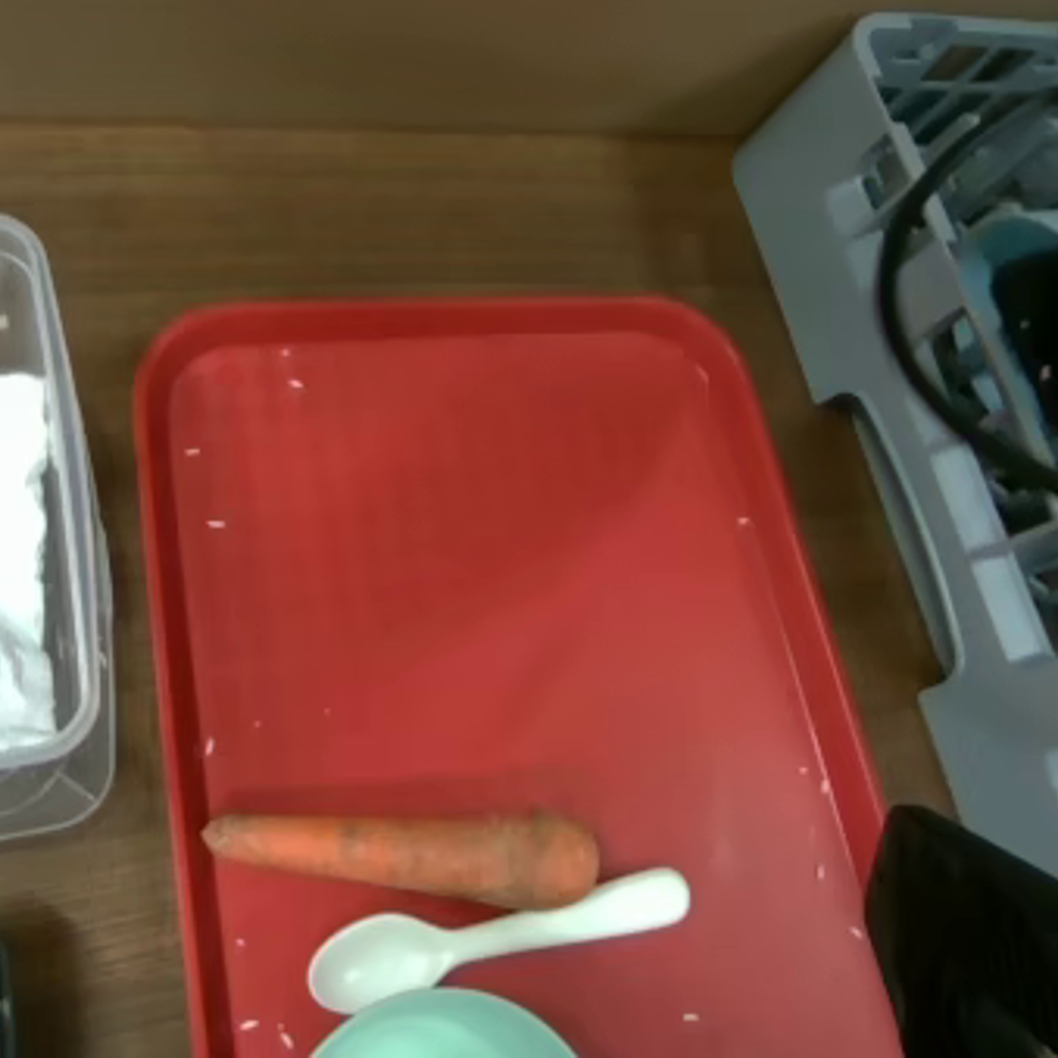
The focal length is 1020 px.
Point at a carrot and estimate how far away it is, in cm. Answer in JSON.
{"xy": [504, 859], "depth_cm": 36.9}
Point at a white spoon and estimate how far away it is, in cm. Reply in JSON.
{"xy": [388, 953], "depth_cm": 37.0}
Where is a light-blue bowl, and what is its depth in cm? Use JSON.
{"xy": [429, 1012], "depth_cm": 35.1}
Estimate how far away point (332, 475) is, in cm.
44.8
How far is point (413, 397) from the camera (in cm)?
47.1
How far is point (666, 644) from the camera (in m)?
0.455
